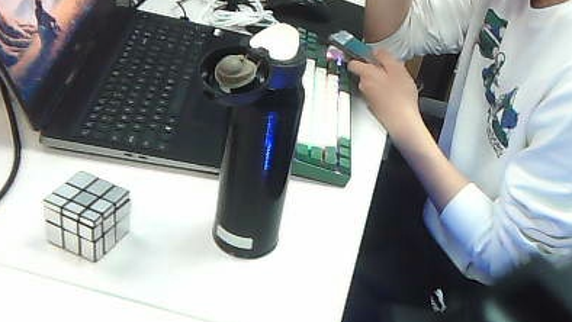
How far off is the black bottle from whoever took this picture?
Answer: 65.0 cm
How far off is the silver cube from whoever took this picture?
Answer: 64.1 cm
How far off is the laptop from whoever took this picture?
Answer: 97.4 cm
How far off is the seated person from whoever took this picture?
Answer: 84.3 cm
I need the width of the silver cube.
Answer: 8.9 cm
